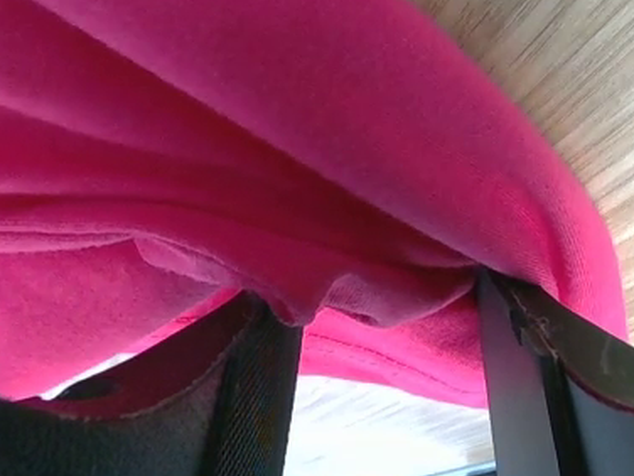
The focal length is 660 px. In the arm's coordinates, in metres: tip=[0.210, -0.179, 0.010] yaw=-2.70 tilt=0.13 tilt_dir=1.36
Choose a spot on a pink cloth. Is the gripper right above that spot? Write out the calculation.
Pink cloth: pixel (152, 100)
Where the gripper would land: (396, 262)
Error right in the picture ≈ -0.035 m
Error up in the picture ≈ 0.059 m
Picture right, in the arm's axes = (cos(yaw), sin(yaw)) = (cos(-2.70), sin(-2.70)) = (-0.904, -0.427)
Picture up, in the arm's axes = (-sin(yaw), cos(yaw)) = (0.427, -0.904)
Move = error right × picture right + error up × picture up = -0.035 × (-0.904, -0.427) + 0.059 × (0.427, -0.904) = (0.057, -0.038) m
Target = tip + move = (0.210, -0.179) + (0.057, -0.038) = (0.267, -0.217) m
Length of the move = √(0.057² + (-0.038)²) = 0.069 m
Lined up (within 0.02 m)? 0.069 ≥ 0.02, so no
